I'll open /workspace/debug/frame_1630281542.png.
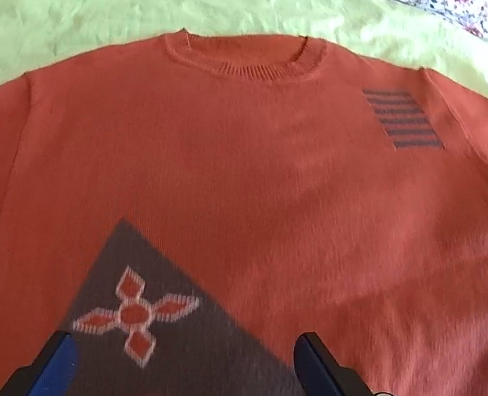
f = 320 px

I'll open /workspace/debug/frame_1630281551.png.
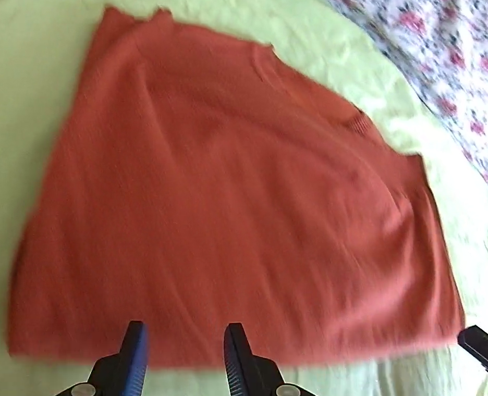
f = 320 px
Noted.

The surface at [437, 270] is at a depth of 0.328m.
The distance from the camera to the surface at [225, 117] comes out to 0.238m.
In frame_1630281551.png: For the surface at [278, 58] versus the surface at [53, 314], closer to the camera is the surface at [53, 314].
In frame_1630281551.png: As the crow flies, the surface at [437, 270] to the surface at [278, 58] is 0.300m.
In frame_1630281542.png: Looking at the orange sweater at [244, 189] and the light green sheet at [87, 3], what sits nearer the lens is the orange sweater.
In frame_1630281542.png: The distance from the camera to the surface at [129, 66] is 0.279m.
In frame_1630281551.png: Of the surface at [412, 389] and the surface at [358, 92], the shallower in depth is the surface at [412, 389].
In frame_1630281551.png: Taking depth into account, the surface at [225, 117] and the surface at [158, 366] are 0.178m apart.
